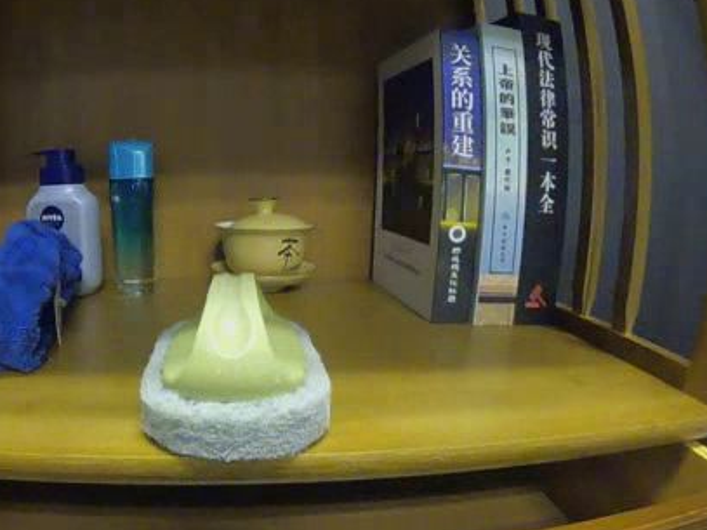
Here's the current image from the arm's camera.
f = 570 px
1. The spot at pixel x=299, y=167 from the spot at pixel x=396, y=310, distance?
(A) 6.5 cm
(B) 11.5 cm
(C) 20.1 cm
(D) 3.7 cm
C
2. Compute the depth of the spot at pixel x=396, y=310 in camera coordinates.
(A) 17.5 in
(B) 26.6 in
A
